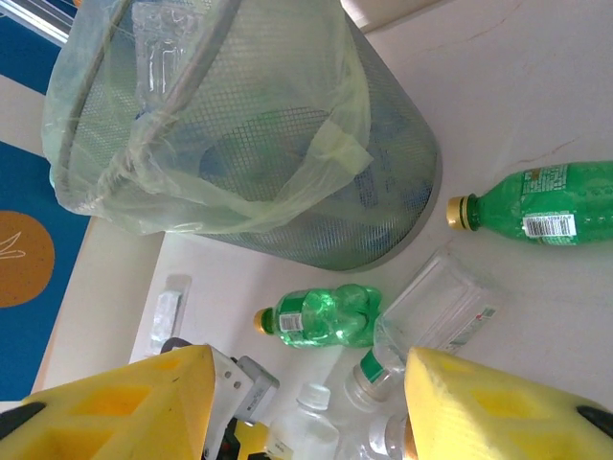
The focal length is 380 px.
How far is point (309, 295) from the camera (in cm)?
39.0
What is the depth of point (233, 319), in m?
0.542
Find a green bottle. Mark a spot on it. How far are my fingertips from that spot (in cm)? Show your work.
Where the fingertips would meet: at (310, 364), depth ≈ 9.4 cm
Green bottle: at (558, 205), depth ≈ 25.7 cm
Forward = object depth - fingertip depth = 25.7 - 9.4 = 16.3 cm
Right of the fingertips ≈ 17.4 cm
Down from the fingertips ≈ -5.0 cm
Total distance = √(forward² + right² + down²) = √(16.3² + 17.4² + (-5.0)²) = 24.4 cm
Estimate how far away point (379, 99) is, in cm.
29.0
